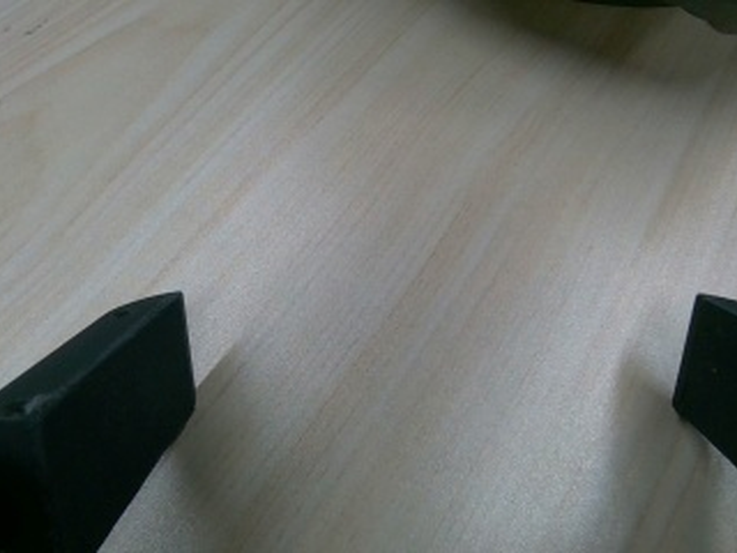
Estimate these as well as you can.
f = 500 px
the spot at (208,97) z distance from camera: 138mm
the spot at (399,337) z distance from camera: 106mm
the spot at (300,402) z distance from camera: 101mm
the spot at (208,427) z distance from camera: 100mm
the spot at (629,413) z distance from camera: 98mm
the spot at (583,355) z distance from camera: 103mm
